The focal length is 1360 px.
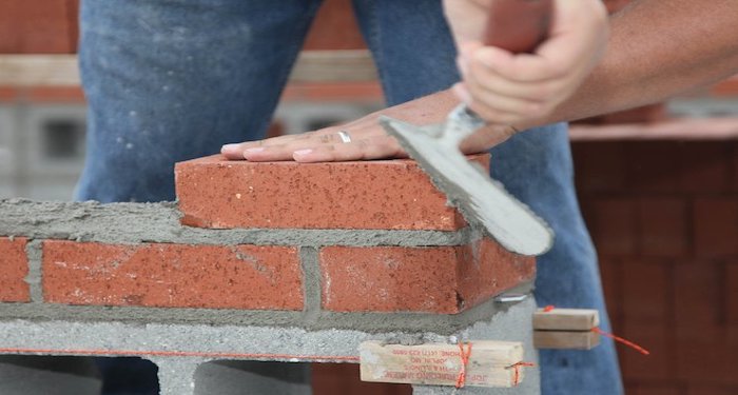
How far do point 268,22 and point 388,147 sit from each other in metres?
0.66

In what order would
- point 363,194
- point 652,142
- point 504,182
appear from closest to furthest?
1. point 363,194
2. point 504,182
3. point 652,142

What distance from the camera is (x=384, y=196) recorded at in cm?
183

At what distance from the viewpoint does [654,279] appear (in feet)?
12.4

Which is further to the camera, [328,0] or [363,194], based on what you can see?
[328,0]

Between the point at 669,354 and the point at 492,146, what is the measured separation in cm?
185

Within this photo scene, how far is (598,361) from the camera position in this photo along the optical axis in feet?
7.69

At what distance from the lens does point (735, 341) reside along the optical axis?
12.3 ft

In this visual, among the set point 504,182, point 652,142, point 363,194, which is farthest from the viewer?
point 652,142

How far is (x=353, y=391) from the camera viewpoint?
155 inches

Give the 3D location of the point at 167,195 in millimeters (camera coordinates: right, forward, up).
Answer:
(-371, 2490, 4)

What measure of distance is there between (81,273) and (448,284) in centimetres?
54

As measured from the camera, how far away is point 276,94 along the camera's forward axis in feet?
8.55

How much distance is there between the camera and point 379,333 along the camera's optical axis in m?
1.85

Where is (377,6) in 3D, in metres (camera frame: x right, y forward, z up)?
(0.02, 2.40, 0.34)

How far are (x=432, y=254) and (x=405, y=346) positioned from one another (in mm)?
128

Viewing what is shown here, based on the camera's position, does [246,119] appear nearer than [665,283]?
Yes

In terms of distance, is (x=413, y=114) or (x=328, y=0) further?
(x=328, y=0)

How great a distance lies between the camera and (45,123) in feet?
27.5

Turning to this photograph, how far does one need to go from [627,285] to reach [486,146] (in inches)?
76.4

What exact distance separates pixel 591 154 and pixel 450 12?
7.36ft

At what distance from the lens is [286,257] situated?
6.16 feet

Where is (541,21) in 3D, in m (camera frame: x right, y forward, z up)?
(0.17, 1.36, 0.18)
